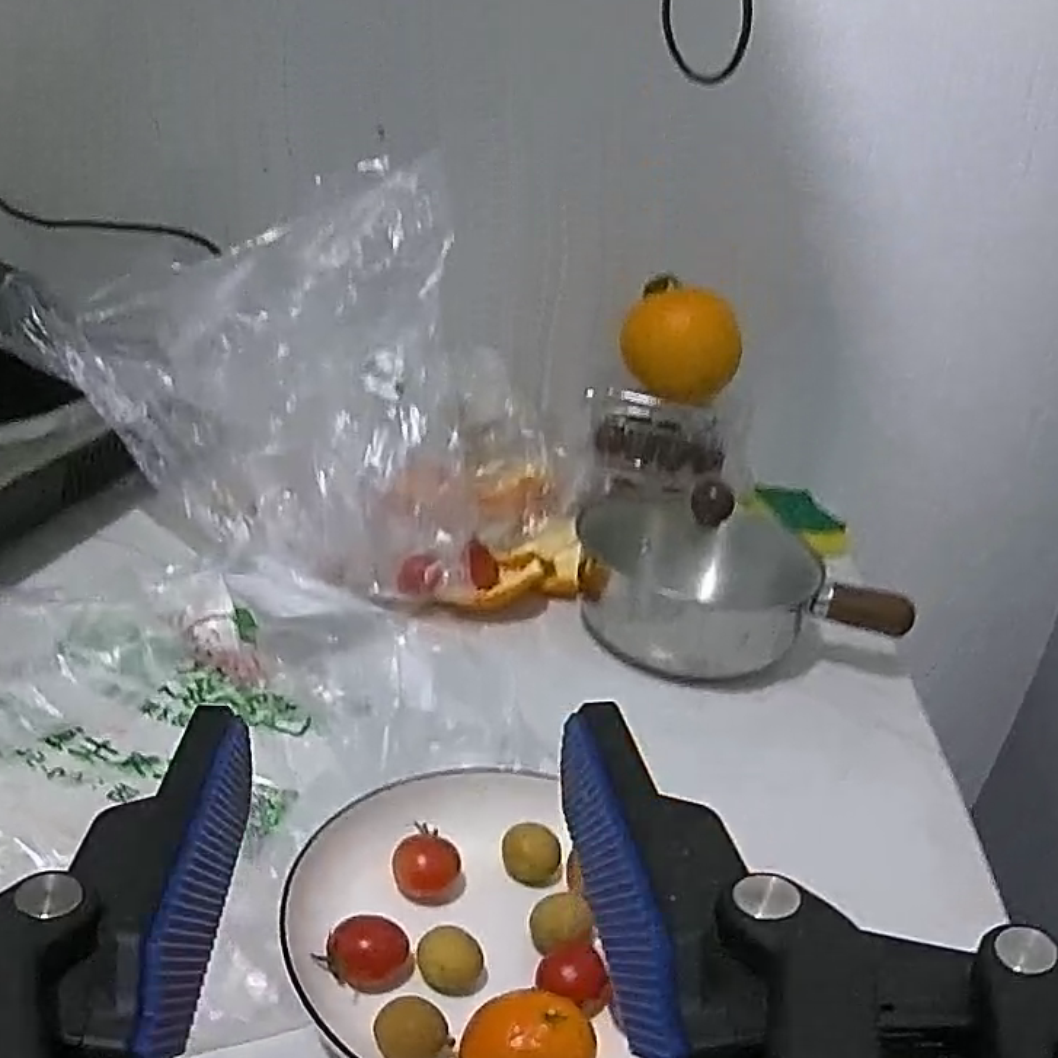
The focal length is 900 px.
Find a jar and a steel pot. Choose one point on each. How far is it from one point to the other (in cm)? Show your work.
Jar: at (657, 441), depth: about 69.1 cm
Steel pot: at (696, 611), depth: about 49.4 cm
Offset across the image: about 11.3 cm
Depth offset = 69.1 - 49.4 = 19.7 cm
Straight-line distance = sqrt(offset across the image^2 + depth offset^2) = sqrt(11.3^2 + 19.7^2) = 22.7 cm
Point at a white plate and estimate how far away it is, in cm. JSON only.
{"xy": [322, 971], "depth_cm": 29.3}
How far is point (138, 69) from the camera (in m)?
0.788
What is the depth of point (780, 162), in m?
0.691
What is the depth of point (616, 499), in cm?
60.5
